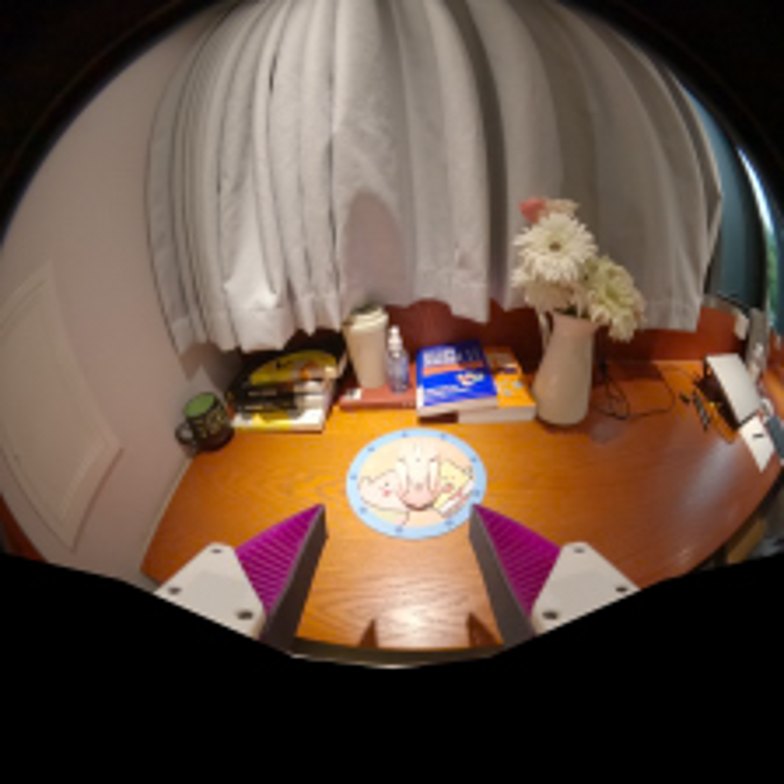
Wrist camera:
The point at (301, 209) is 39.7 cm above the work surface.
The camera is 39.1 cm above the work surface.
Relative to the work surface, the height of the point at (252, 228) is 38.8 cm.
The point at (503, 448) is 0.0 cm above the work surface.
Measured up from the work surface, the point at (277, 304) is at 26.0 cm.
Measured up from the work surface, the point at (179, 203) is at 49.9 cm.
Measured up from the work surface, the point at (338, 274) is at 27.7 cm.
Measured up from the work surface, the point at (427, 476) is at 2.6 cm.
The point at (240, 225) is 40.0 cm above the work surface.
